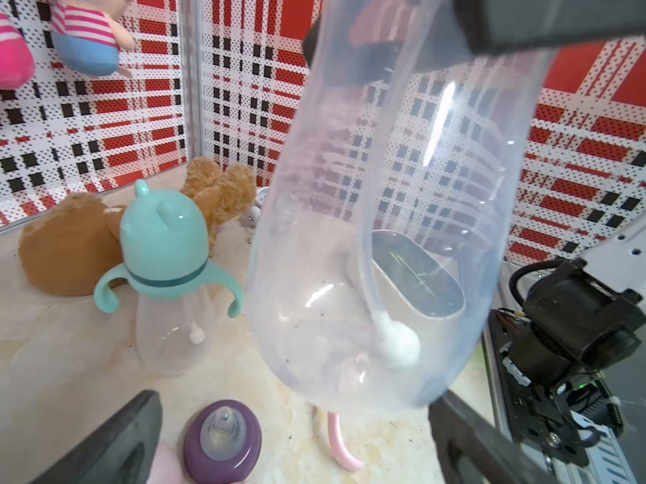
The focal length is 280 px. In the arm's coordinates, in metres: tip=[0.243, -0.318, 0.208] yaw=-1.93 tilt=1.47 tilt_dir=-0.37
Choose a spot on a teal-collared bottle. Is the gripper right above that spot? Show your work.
Teal-collared bottle: at (168, 268)
Where the gripper would land: below the image
Error right in the image ≈ -0.093 m
Error up in the image ≈ 0.122 m
Image right, in the arm's axes = (cos(yaw), sin(yaw)) = (cos(-1.93), sin(-1.93)) = (-0.352, -0.936)
Image up, in the arm's axes = (-sin(yaw), cos(yaw)) = (0.936, -0.352)
Move = error right · image right + error up · image up = -0.093 · (-0.352, -0.936) + 0.122 · (0.936, -0.352) = (0.147, 0.044) m
New position = tip + move = (0.243, -0.318) + (0.147, 0.044) = (0.390, -0.274) m
Distance to move = √(0.147² + 0.044²) = 0.153 m
Lined up (within 0.02 m)? 0.153 ≥ 0.02, so no
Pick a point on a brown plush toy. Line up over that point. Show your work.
Brown plush toy: at (69, 245)
Where the gripper would land: below the image
Error right in the image ≈ -0.244 m
Error up in the image ≈ 0.214 m
Image right, in the arm's axes = (cos(yaw), sin(yaw)) = (cos(-1.93), sin(-1.93)) = (-0.352, -0.936)
Image up, in the arm's axes = (-sin(yaw), cos(yaw)) = (0.936, -0.352)
Move = error right · image right + error up · image up = -0.244 · (-0.352, -0.936) + 0.214 · (0.936, -0.352) = (0.286, 0.153) m
New position = tip + move = (0.243, -0.318) + (0.286, 0.153) = (0.529, -0.165) m
Distance to move = √(0.286² + 0.153²) = 0.324 m
Lined up before the move (within 0.02 m)? 0.324 ≥ 0.02, so no
